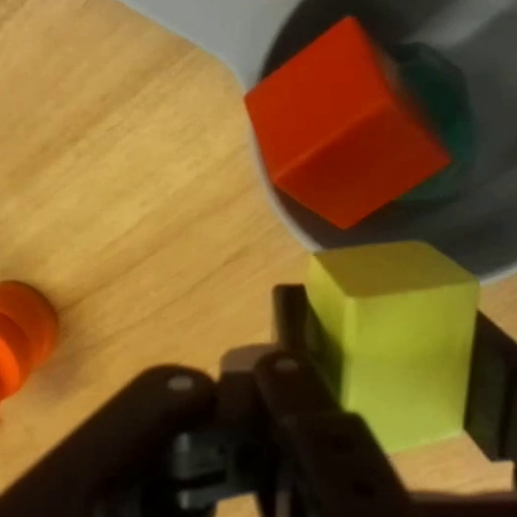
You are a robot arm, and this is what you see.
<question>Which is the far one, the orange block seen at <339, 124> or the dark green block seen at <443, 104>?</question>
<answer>I think the dark green block.</answer>
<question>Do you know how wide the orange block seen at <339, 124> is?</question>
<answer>1.3 inches or so.</answer>
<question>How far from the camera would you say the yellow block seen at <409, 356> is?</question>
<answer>It's 5.6 inches away.</answer>
